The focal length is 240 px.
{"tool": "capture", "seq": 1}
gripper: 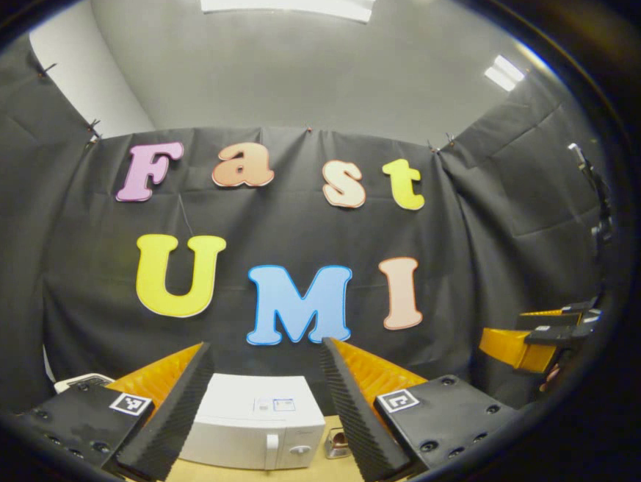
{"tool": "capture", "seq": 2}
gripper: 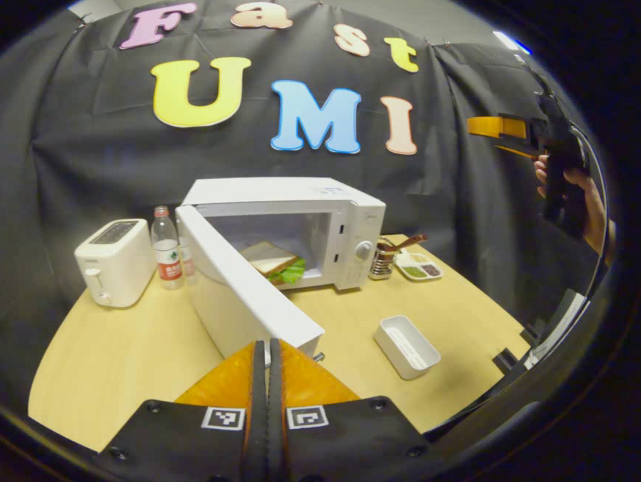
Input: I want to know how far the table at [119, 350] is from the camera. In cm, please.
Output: Close to 28.1 cm.
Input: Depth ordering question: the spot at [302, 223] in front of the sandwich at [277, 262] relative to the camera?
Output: Nope.
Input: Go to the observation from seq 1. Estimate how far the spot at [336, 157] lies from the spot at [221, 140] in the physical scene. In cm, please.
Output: Estimated: 55.9 cm.
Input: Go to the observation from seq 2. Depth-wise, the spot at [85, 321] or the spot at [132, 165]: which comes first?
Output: The spot at [85, 321] is closer.
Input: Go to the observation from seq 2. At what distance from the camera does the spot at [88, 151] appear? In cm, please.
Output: Looks like 42.3 cm.
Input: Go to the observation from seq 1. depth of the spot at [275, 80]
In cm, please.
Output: I'd estimate 178.2 cm.
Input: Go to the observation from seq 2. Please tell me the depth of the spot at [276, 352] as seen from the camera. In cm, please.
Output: The camera is 11.6 cm from the spot at [276, 352].
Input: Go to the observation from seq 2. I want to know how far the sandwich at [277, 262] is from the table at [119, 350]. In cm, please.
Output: approx 45.2 cm
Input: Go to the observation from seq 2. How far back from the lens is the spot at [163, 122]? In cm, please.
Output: About 53.5 cm from the camera.
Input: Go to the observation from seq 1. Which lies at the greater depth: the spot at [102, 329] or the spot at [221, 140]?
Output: It's the spot at [221, 140].
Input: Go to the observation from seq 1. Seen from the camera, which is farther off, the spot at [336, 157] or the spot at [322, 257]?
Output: The spot at [336, 157] is further away.
